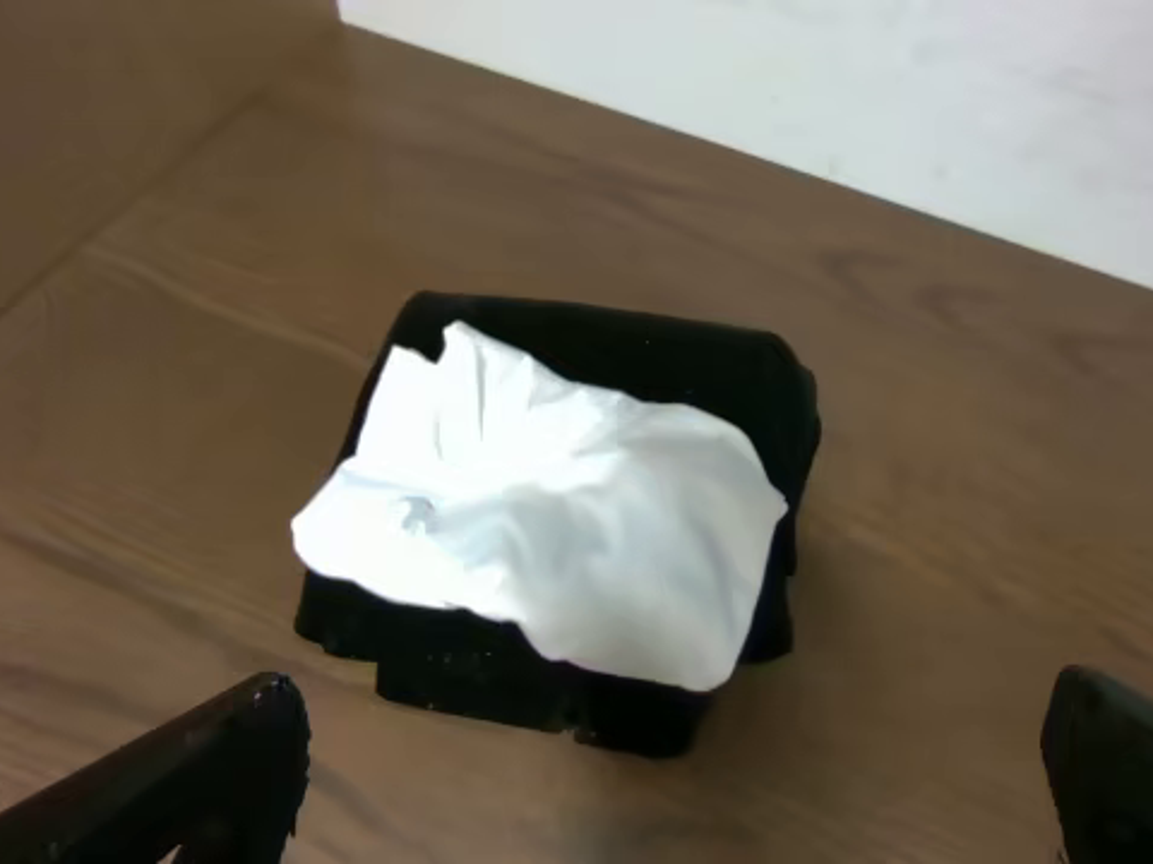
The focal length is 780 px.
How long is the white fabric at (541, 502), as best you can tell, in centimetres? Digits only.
22.1
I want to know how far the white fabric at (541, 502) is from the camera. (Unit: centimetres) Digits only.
41.0
